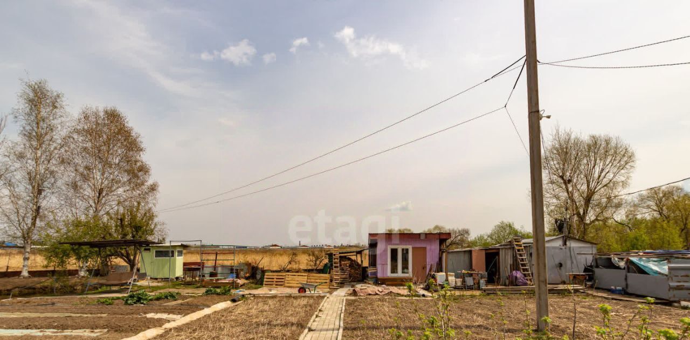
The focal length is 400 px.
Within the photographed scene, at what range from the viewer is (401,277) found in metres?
23.9

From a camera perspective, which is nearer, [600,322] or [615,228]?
[600,322]

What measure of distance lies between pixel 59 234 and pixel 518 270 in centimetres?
2659

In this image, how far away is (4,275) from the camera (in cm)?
2903

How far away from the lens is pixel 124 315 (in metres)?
12.5

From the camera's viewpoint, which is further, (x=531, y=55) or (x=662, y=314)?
(x=662, y=314)

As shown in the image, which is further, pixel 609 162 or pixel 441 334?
pixel 609 162

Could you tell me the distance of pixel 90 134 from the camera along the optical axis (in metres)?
30.1

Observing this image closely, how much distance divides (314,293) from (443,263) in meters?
9.19

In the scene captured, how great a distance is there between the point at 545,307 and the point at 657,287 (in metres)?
11.7

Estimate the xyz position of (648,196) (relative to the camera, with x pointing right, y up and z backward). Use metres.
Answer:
(31.46, -2.80, -41.44)

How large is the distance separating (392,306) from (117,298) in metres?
11.8

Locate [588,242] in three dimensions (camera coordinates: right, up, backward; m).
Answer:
(14.67, -4.34, -24.02)

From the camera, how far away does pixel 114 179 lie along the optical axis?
30.5 m

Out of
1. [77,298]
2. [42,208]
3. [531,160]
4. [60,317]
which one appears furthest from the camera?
[42,208]

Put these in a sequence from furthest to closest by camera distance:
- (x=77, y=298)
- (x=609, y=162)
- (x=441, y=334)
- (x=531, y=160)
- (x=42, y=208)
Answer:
1. (x=609, y=162)
2. (x=42, y=208)
3. (x=77, y=298)
4. (x=531, y=160)
5. (x=441, y=334)

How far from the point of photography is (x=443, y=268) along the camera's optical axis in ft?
81.4

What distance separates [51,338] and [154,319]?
8.91ft

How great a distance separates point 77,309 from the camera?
14.0m

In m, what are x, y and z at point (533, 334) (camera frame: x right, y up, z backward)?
(4.36, -3.82, -9.25)

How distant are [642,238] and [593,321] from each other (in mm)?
26647

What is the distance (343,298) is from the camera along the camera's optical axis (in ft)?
58.3

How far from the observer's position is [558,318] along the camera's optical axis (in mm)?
12016
